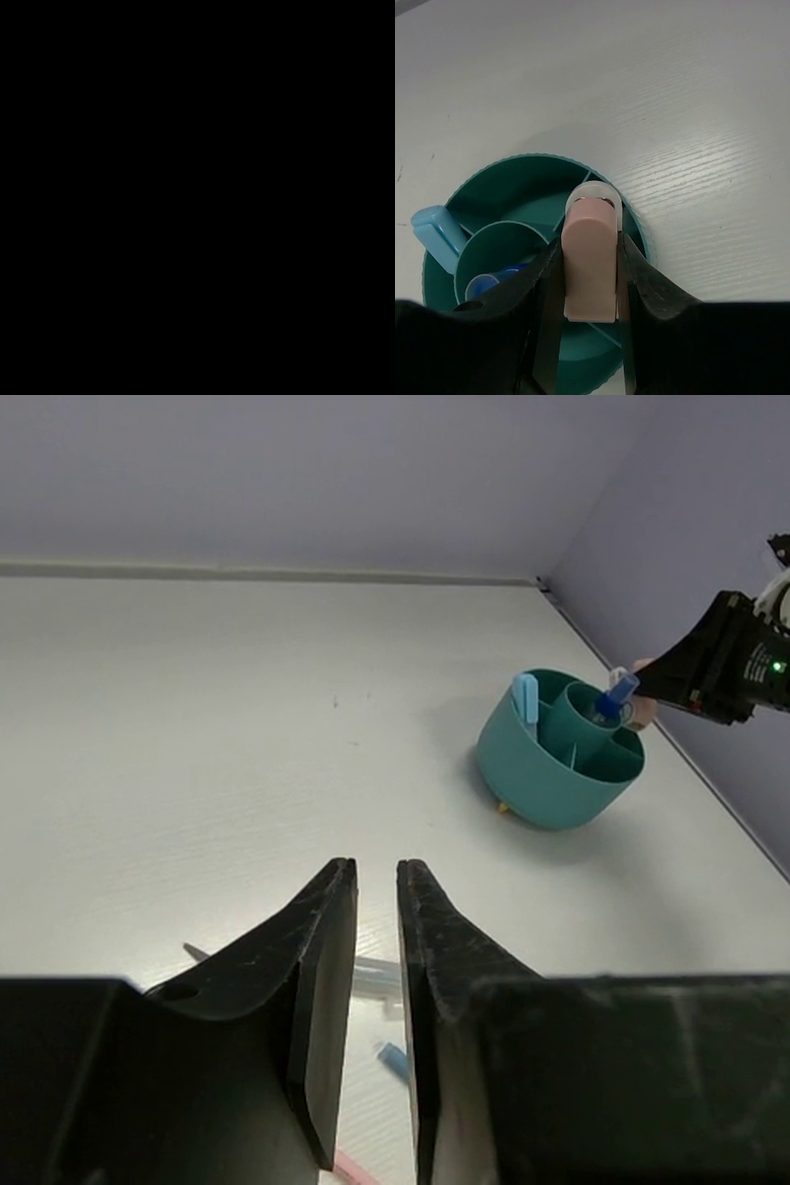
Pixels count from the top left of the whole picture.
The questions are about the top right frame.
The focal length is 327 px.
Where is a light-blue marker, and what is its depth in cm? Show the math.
Location: (437, 234)
Opposite edges: (427, 250), (458, 224)
Span in pixels = √((458 − 427)² + (250 − 224)²) = 40 px
True span ≈ 2.4 cm
Depth = focal length × true span ÷ span in pixels = 327 × 2.4 ÷ 40 = 19.6 cm
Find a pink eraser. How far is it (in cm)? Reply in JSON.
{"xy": [591, 263], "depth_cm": 13.6}
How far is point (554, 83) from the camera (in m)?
0.312
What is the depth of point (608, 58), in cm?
30.3
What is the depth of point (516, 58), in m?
0.327
